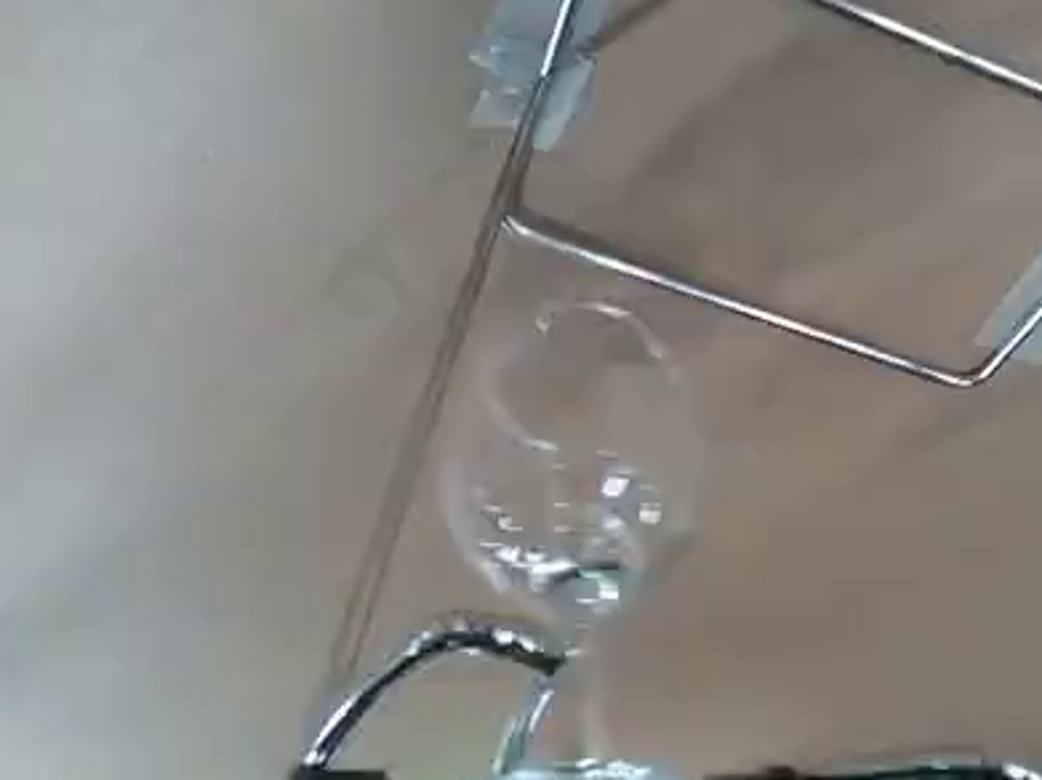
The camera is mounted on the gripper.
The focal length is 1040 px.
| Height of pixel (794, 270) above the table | 0 in |
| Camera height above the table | 12 in |
